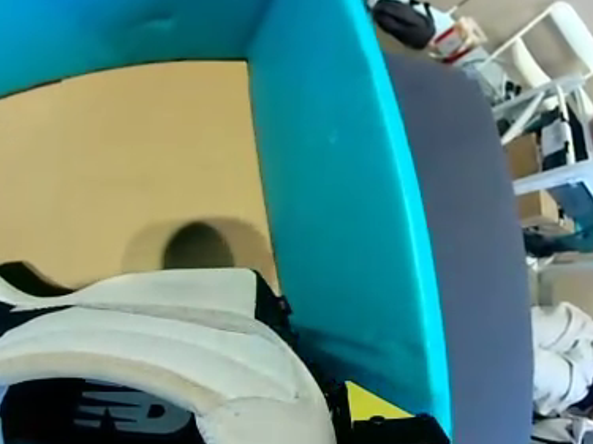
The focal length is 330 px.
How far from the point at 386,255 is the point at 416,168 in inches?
8.21

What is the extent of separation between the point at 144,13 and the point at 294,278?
19.6 centimetres

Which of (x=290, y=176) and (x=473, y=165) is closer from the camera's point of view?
(x=290, y=176)

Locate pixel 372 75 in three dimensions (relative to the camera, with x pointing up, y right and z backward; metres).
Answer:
(0.053, 0.026, -0.109)

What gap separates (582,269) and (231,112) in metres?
1.69

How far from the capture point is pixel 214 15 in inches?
7.23

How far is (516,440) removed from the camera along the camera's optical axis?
0.30 metres

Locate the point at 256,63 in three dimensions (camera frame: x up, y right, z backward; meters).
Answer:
(0.114, -0.030, -0.221)

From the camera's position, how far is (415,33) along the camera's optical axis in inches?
56.47

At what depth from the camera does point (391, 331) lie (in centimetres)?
11.6

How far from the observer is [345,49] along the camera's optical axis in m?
0.12

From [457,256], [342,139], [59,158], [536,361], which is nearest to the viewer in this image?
[342,139]

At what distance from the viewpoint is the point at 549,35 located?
1.24 m

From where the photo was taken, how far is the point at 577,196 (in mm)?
766

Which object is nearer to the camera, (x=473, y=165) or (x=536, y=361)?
(x=473, y=165)

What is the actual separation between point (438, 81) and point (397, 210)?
30.8cm

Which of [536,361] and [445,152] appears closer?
[445,152]

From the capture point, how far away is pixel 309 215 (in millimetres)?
172

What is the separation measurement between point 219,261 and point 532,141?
3.683ft

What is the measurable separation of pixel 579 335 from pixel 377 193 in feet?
3.89

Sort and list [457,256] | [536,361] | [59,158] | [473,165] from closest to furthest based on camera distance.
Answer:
[59,158] → [457,256] → [473,165] → [536,361]

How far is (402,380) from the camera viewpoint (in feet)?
0.37

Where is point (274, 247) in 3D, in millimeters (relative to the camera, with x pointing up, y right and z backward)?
(-17, -15, -227)
